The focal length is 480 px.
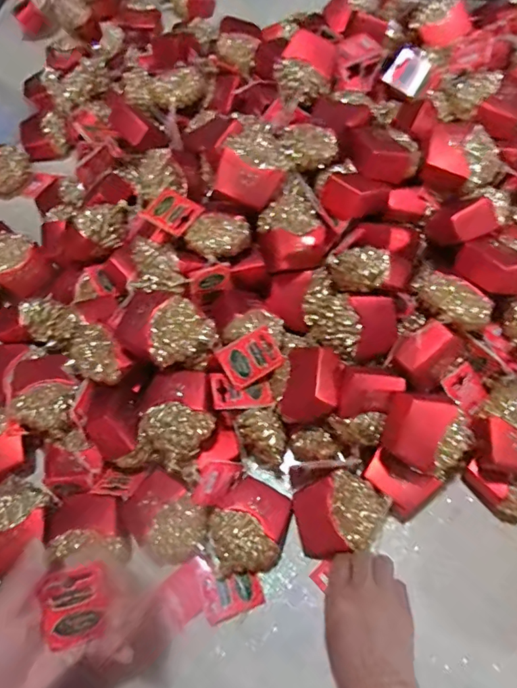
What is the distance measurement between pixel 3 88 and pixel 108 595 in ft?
3.112

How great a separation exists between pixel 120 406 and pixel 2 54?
0.776 meters

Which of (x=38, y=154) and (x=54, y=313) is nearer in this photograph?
(x=54, y=313)

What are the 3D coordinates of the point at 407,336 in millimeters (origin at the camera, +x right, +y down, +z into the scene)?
(150, -8, 476)

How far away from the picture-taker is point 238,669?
0.467m

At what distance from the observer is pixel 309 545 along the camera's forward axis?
0.470 m

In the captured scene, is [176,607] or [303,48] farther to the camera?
[303,48]

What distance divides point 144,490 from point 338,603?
224 mm

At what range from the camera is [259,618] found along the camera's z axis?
0.484m

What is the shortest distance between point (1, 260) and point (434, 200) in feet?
1.815

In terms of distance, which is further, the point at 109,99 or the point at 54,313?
the point at 109,99

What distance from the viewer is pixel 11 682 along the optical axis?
323 mm

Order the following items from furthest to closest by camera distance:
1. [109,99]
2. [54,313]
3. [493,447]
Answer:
[109,99]
[54,313]
[493,447]

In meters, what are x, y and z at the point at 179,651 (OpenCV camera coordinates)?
(-0.077, 0.300, 0.471)

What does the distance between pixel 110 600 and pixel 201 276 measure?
322 millimetres

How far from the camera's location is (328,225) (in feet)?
1.806

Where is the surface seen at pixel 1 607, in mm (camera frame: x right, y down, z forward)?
(-166, 170, 315)

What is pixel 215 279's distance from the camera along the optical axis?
54.7 centimetres

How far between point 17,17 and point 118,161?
451mm

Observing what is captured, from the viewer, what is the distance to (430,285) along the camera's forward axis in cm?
50.8

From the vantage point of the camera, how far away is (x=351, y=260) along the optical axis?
19.93 inches

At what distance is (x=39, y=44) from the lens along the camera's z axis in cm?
92.5

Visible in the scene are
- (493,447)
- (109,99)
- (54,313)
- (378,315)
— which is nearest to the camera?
(493,447)
